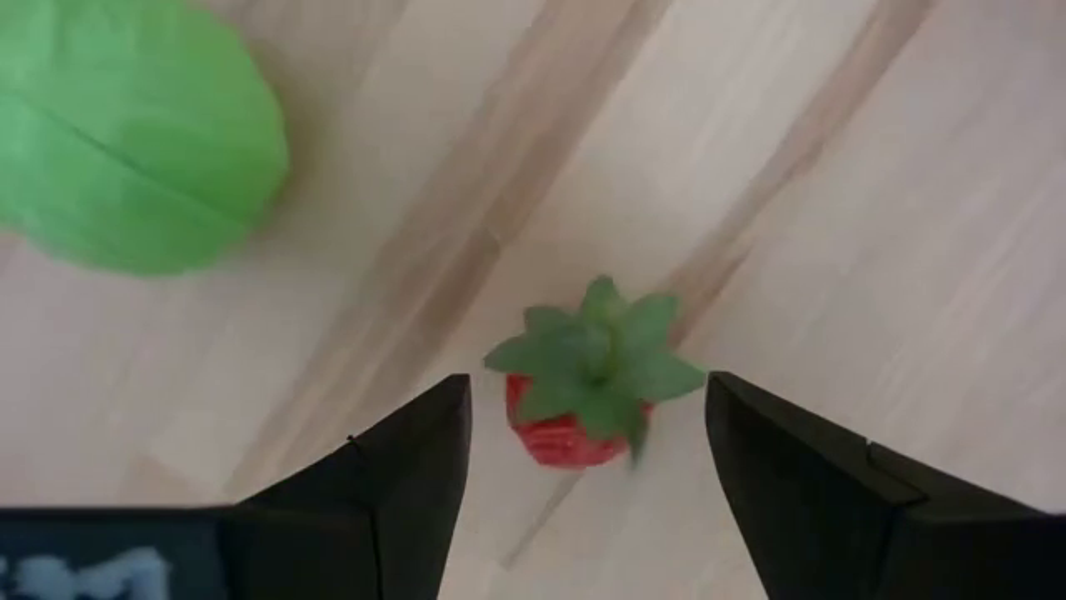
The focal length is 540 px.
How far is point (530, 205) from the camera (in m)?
0.122
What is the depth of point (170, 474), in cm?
13.4
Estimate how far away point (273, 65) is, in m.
0.114
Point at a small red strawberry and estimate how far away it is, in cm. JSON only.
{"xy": [573, 400], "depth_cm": 12.3}
